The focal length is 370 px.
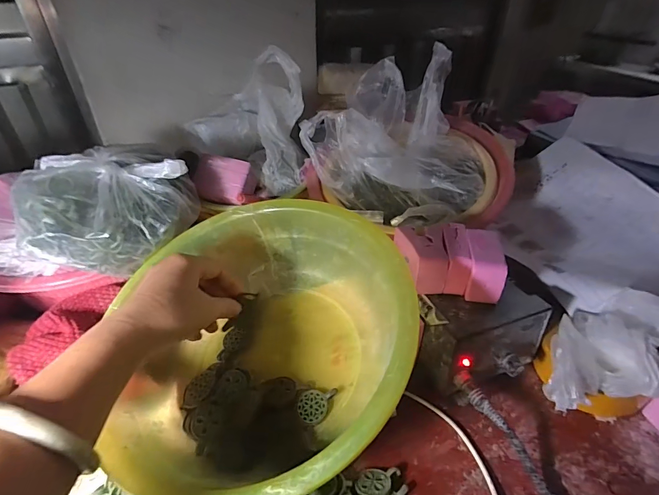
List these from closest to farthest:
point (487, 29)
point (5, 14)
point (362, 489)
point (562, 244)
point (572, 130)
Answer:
point (362, 489) < point (562, 244) < point (572, 130) < point (5, 14) < point (487, 29)

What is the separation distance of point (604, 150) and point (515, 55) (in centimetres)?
120.2

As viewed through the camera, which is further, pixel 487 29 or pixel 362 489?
pixel 487 29

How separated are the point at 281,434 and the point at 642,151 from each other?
56.7 cm

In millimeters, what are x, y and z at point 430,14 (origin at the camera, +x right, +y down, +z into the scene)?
(349, -802, 1287)

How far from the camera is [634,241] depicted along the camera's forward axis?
443 millimetres

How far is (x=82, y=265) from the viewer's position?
344mm

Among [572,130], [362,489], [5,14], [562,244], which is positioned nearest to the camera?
[362,489]

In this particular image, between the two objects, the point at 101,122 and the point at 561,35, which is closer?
the point at 101,122

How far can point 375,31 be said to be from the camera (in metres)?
1.28

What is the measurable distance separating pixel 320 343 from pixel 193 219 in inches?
7.72

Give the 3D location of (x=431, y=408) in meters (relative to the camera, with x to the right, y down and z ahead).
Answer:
(0.100, 0.158, 0.367)

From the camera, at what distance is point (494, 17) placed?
57.63 inches

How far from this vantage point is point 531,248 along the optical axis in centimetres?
47.3

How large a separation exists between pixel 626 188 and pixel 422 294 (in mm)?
326

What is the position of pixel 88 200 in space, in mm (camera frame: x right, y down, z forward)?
(-229, -45, 354)

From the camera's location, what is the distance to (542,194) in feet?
1.75

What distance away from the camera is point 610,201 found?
0.48 m

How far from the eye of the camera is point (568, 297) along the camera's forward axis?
0.40 metres

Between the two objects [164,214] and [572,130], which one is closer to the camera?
[164,214]

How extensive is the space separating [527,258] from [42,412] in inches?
18.18

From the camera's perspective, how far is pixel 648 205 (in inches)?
17.79

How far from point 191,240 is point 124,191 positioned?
7.8 centimetres
